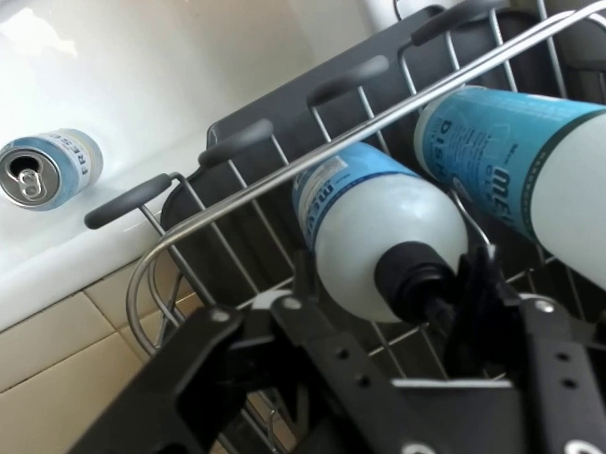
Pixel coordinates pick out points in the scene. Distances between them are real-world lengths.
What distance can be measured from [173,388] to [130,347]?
321mm

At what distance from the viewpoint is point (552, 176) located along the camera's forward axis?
17.5 centimetres

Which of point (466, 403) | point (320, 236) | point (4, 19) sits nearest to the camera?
point (466, 403)

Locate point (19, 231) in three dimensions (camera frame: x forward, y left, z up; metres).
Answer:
(0.498, 0.306, -0.005)

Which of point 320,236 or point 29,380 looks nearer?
point 320,236

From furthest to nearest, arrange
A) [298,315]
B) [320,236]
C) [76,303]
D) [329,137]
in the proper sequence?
[76,303], [329,137], [320,236], [298,315]

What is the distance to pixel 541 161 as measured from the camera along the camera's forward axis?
0.182 meters

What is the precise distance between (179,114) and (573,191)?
0.428 meters

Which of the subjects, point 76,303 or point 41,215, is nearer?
point 76,303

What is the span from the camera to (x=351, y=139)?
0.756 ft

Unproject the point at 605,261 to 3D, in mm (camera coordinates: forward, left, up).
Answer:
(155, -101, -11)

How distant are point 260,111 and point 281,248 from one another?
0.305 ft

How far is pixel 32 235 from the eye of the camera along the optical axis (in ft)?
1.599

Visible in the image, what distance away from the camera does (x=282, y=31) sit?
1.637 ft

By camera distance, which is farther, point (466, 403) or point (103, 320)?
point (103, 320)

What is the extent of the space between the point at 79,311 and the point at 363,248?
27.7cm

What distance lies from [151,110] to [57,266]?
0.727 feet

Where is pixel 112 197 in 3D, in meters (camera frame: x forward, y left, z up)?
(0.483, 0.199, 0.031)

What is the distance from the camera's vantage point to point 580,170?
0.166 meters

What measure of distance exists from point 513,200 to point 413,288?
0.071 meters

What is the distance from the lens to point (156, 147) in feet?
1.682

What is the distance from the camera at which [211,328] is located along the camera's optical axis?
11.2 cm

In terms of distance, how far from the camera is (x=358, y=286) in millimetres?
188
